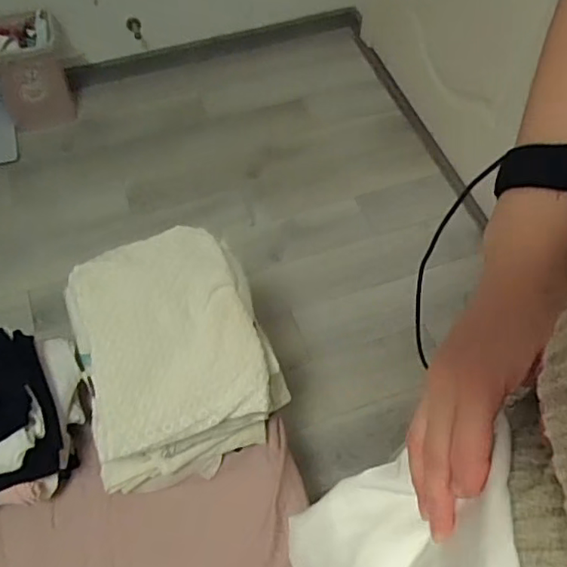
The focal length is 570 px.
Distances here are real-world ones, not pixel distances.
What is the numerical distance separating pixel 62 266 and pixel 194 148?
0.527m

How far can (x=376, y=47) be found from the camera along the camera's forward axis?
76.33 inches

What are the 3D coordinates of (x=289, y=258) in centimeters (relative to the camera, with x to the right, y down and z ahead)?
(1.7, -6.4, 150.8)

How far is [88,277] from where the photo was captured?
31.97 inches

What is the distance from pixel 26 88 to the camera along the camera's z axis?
156.5 centimetres

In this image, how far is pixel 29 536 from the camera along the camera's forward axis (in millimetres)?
905

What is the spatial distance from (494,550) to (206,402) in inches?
22.55

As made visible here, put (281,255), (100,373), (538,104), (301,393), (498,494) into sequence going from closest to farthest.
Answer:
(498,494) → (538,104) → (100,373) → (301,393) → (281,255)

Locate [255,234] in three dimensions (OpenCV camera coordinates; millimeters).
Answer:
(-72, -128, 1510)

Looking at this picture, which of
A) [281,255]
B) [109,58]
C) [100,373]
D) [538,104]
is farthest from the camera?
[109,58]

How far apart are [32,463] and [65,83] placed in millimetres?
1221

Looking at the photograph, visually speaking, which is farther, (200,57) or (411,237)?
(200,57)

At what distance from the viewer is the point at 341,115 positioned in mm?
1748

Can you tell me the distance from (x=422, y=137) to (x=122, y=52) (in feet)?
3.059

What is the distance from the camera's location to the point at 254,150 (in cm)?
182.8

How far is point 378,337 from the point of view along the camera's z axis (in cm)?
142.9

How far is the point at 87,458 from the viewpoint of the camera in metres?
0.949

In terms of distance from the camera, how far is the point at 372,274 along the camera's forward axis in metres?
1.543

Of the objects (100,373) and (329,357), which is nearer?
(100,373)

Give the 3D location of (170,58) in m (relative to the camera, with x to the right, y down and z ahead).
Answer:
(-0.351, -0.695, 1.773)

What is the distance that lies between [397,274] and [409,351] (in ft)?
0.821

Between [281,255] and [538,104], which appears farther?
[281,255]

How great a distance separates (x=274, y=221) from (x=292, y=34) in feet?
2.381
